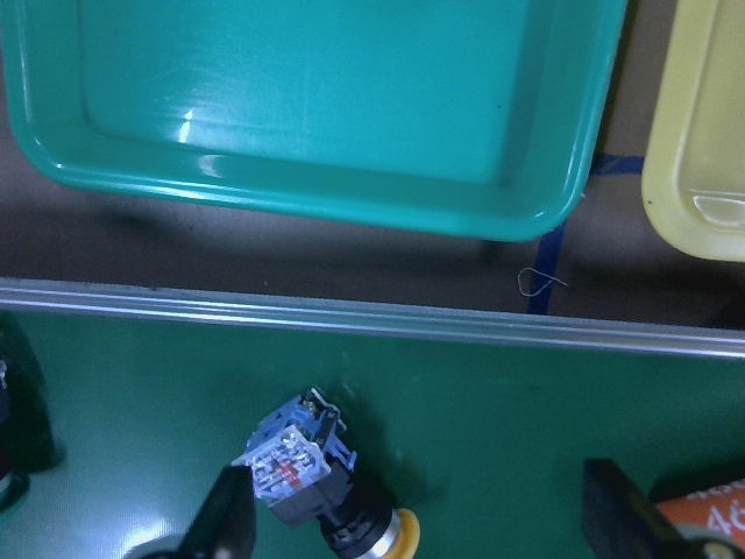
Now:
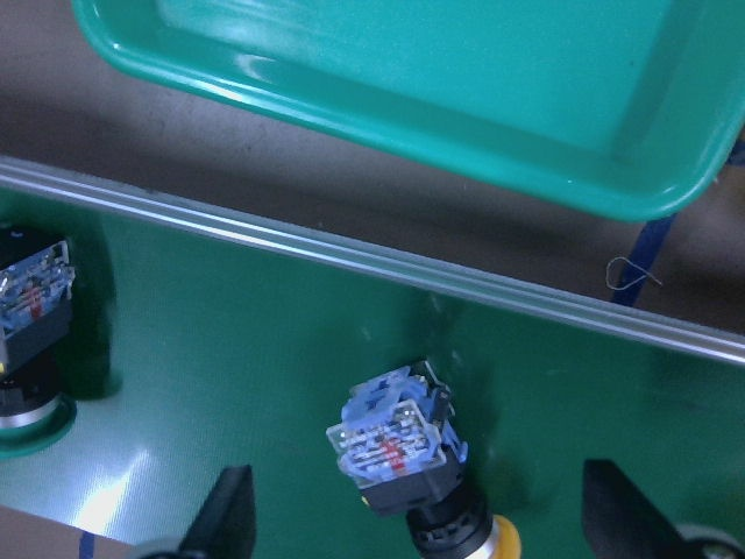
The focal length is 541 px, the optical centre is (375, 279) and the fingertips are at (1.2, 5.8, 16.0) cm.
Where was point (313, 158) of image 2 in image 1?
[248, 228]
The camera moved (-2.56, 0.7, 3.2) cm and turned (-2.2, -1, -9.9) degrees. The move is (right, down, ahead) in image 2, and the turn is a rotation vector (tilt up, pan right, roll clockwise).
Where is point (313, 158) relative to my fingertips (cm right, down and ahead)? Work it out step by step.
Match in image 1: (248, 228)
Lens distortion: small
With the camera's turn undone = (248, 228) rotated by (2.2, 1, 9.9) degrees = (270, 187)
Parallax in x = 270 − 313 = -43 px
Pixels from centre = 270 − 375 = -105 px
Depth = (focal length × move right − pixels from centre × move ahead) / parallax = (541 × (-2.56) − (-105) × 3.2) / (-43) = (-1384.96 − (-336)) / (-43) = -1048.96 / (-43) = 24.4 cm
Right of the camera = (x − centre x) × depth / focal length = (313 − 375) × 24.4 / 541 = -2.8 cm
Down from the camera = (y − centre y) × depth / focal length = (158 − 279) × 24.4 / 541 = -5.5 cm
Offset = (right, down, depth) − fingertips = (-2.8, -5.5, 24.4) − (1.2, 5.8, 16.0) = (-4.0, -11.3, 8.4) cm
Would closing now pinch that exact spot? no
